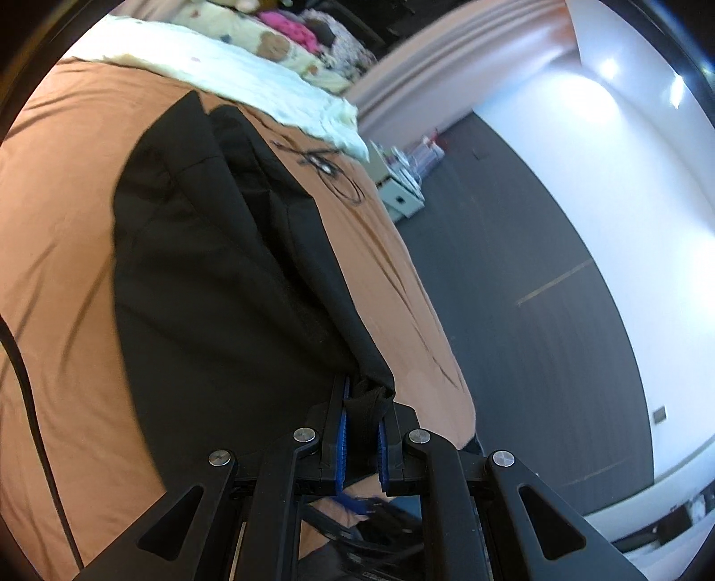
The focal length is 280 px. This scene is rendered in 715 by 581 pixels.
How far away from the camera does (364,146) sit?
1053 millimetres

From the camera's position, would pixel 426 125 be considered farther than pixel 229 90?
Yes

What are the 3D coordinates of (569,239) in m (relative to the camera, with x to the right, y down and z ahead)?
(1.176, -0.382, 1.167)

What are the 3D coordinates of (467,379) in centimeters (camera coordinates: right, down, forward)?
(65.9, 43.1, 153.8)

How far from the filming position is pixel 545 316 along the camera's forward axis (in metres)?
1.27

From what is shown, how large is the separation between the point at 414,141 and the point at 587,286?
140.6cm

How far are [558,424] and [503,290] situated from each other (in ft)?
2.82

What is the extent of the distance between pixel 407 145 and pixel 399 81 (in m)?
0.50

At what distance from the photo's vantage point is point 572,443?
107.3 cm

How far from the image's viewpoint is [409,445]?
0.245 feet

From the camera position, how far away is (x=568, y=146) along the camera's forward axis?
1103 millimetres

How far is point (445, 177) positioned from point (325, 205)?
1.34 meters

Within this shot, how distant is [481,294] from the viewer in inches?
59.43

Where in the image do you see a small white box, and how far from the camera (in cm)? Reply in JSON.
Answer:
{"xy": [402, 197], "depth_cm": 157.8}

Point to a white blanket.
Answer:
(233, 76)

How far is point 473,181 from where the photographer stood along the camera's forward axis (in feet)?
5.01

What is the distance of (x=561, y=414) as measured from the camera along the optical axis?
1154mm

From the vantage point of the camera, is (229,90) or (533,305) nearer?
(229,90)

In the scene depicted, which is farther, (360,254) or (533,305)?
(533,305)
